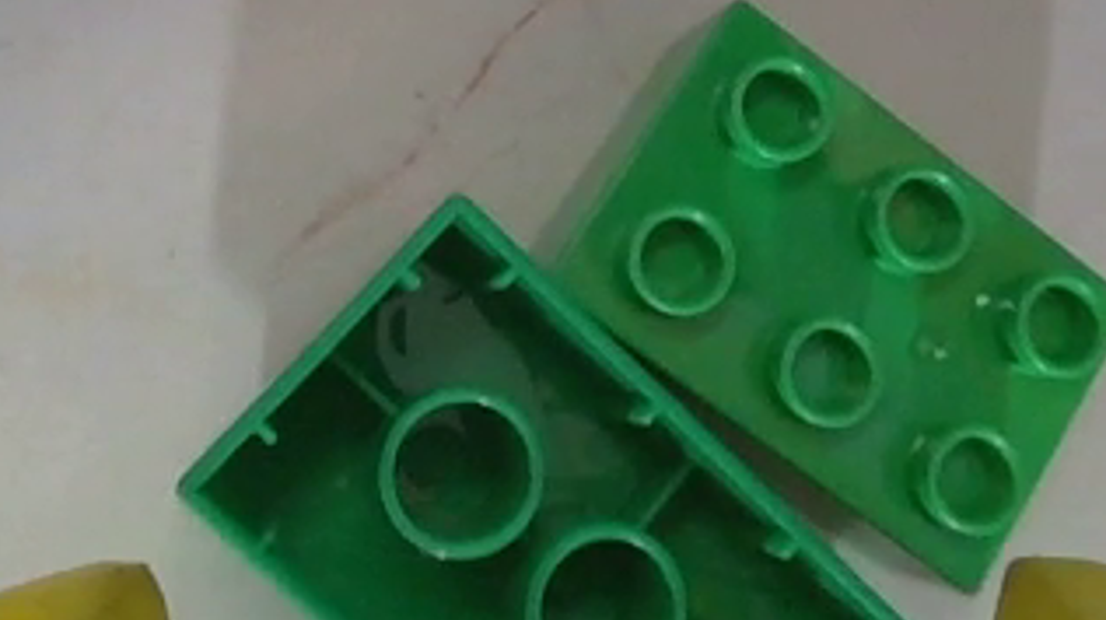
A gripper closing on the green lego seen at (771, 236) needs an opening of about 1.2 inches.
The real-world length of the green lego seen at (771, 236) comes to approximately 1.9 inches.
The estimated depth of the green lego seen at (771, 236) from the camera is 4.7 inches.
